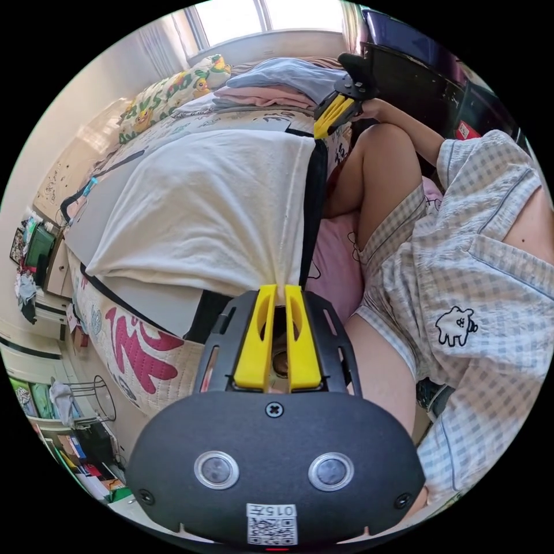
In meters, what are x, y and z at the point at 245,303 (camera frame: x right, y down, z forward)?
(-0.022, 0.013, 0.101)

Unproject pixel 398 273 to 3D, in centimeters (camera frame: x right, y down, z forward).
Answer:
(23.4, -1.8, 26.7)

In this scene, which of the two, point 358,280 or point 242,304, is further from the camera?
point 358,280

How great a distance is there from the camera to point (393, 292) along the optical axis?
273mm

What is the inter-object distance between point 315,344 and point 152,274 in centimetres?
23.2

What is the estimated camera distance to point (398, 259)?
0.270 m

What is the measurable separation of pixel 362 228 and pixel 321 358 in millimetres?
455

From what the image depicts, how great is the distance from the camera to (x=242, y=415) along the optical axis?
4.3 cm

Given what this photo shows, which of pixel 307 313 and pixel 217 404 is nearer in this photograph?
pixel 217 404

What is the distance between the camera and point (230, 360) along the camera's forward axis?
0.067 metres

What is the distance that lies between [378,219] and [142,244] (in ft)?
1.598

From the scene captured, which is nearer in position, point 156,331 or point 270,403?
point 270,403

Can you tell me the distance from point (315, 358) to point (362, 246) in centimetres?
45.8

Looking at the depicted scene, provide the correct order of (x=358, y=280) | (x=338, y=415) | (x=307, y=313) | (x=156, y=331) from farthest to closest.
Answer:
(x=358, y=280) → (x=156, y=331) → (x=307, y=313) → (x=338, y=415)

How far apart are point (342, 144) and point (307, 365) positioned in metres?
0.955

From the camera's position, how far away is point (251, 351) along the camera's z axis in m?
0.073

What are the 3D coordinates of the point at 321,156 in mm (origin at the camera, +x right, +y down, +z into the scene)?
(87, -260, 266)

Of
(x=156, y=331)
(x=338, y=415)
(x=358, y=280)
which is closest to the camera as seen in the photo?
(x=338, y=415)

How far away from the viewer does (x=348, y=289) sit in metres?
0.455

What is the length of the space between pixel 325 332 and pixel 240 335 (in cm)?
4.5

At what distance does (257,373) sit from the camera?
0.208ft

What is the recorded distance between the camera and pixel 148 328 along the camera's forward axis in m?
0.181

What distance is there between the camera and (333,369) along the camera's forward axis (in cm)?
6.4
